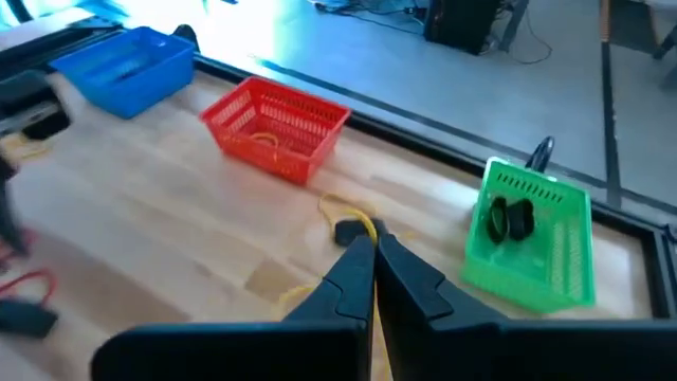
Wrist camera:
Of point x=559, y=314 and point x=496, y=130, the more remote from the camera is point x=496, y=130.
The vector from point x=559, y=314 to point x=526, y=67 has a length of two thousand seven hundred sixty-nine millimetres.
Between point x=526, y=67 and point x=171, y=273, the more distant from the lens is point x=526, y=67.
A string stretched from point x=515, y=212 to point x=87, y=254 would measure four hundred fifty-seven millimetres.
